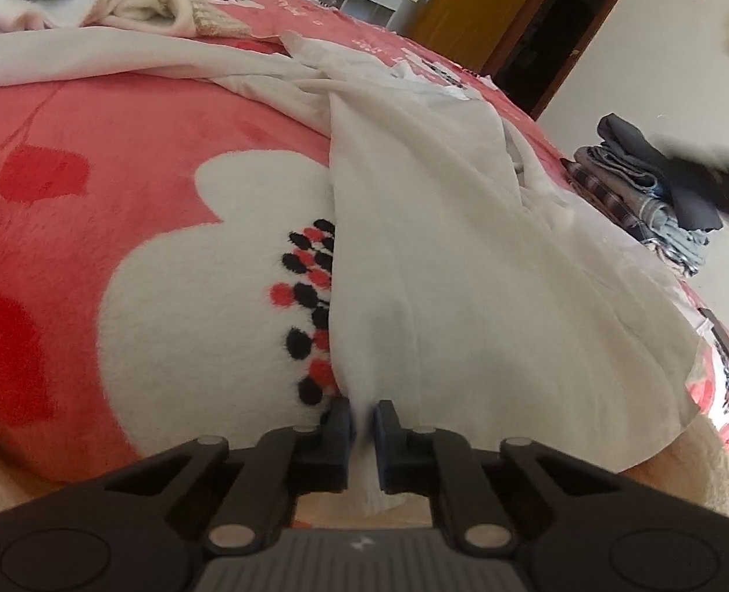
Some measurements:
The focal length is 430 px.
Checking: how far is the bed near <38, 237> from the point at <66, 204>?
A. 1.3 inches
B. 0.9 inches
B. 0.9 inches
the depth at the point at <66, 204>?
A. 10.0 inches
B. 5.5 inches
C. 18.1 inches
B. 5.5 inches
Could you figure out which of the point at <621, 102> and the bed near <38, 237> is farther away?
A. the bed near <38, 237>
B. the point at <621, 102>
B. the point at <621, 102>
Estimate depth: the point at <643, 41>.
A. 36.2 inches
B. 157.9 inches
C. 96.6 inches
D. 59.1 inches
D. 59.1 inches
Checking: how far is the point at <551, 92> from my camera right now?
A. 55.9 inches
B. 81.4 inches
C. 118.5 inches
B. 81.4 inches
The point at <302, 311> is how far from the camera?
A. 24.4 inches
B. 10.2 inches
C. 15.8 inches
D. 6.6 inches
D. 6.6 inches
